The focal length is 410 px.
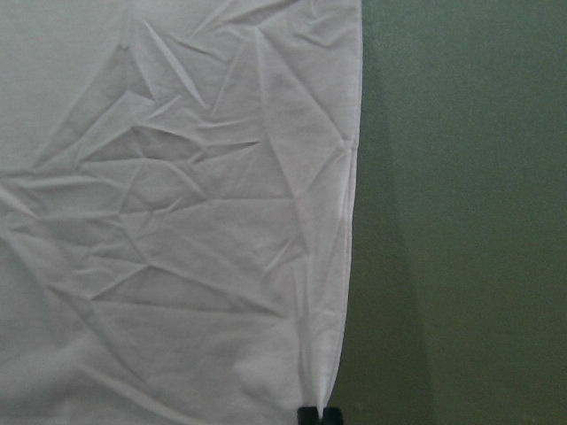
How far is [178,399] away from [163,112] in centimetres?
13.5

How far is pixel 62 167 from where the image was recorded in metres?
0.200

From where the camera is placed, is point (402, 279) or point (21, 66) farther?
point (21, 66)

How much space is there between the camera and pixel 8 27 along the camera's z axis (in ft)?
0.680

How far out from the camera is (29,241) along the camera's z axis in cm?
19.8

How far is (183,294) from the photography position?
7.53 inches

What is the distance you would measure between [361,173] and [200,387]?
0.404ft

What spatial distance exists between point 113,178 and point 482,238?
0.174 metres

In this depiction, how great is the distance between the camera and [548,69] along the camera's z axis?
189 mm

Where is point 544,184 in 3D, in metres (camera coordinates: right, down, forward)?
(0.117, -0.012, 0.185)

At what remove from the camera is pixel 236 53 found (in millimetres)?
200

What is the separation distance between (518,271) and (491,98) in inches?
3.14

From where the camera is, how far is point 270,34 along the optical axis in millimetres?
199

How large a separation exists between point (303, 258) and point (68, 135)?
130 mm

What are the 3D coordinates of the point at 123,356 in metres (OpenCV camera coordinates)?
(-0.075, 0.068, 0.190)

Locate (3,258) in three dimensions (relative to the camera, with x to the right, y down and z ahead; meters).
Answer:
(-0.136, 0.023, 0.198)

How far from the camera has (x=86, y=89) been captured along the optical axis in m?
0.203

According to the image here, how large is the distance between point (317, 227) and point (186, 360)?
8.6 cm

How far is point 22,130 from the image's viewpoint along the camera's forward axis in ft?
0.665
